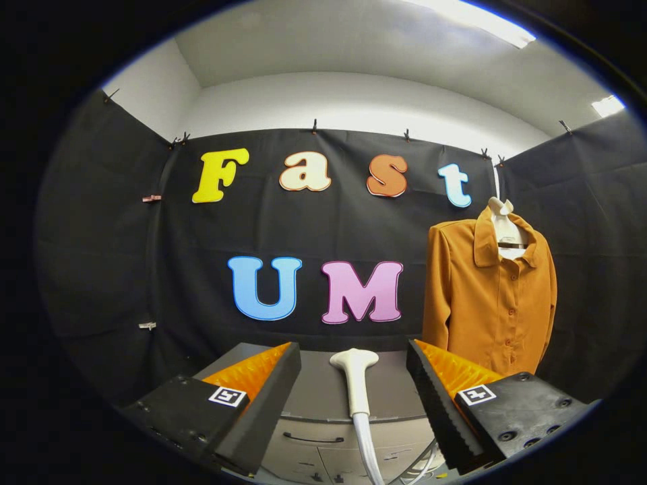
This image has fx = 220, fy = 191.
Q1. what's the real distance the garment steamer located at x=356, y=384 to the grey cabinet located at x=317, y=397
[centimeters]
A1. 8.5

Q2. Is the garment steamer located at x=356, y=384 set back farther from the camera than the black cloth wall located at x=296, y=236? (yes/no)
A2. No

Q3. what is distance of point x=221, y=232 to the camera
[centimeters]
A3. 93.7

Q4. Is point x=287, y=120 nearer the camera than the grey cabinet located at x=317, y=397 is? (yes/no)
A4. No

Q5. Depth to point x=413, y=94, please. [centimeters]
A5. 116.8

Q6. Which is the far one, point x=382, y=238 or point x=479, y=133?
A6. point x=479, y=133

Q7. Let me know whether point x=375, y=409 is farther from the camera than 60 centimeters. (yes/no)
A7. No

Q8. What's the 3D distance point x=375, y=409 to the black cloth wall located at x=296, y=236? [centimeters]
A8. 79.7

